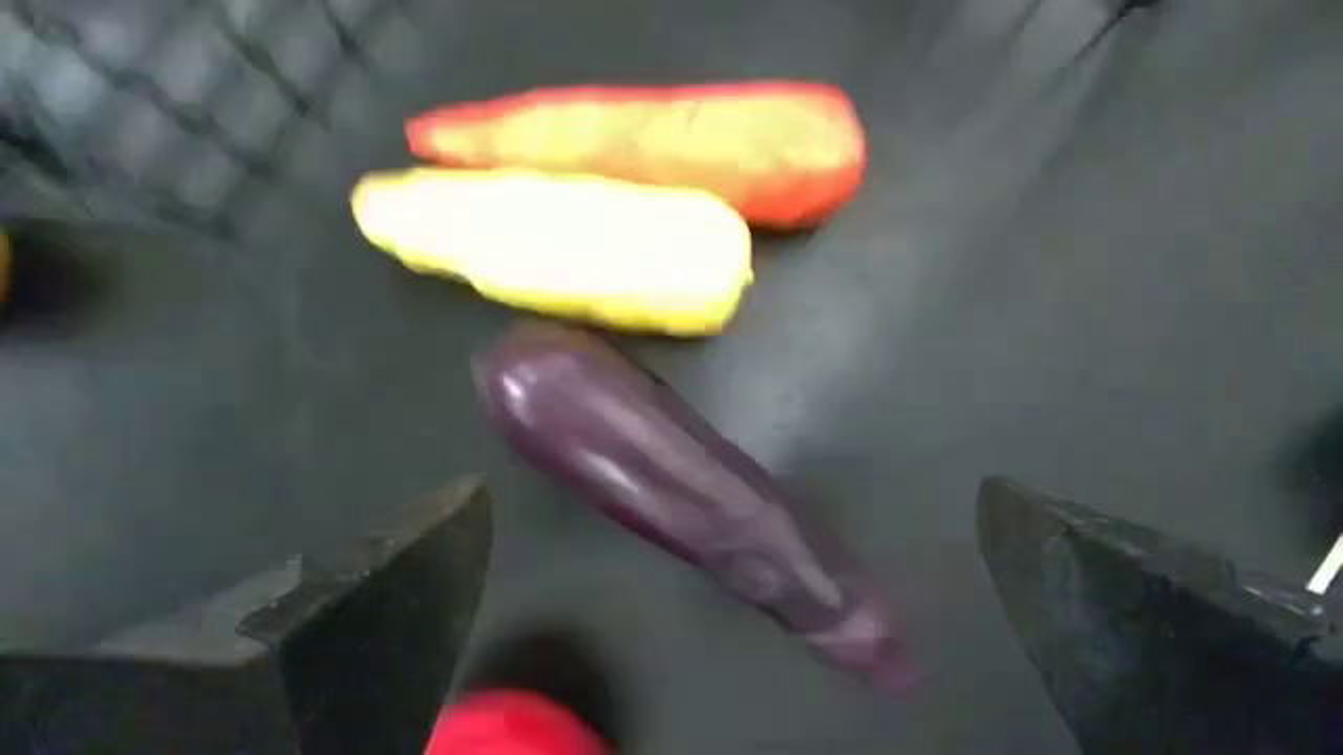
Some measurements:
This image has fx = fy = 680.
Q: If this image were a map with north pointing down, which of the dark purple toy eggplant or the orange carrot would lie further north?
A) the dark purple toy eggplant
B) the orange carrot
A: A)
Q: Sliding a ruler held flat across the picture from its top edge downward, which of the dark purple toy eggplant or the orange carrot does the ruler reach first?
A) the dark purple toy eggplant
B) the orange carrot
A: B)
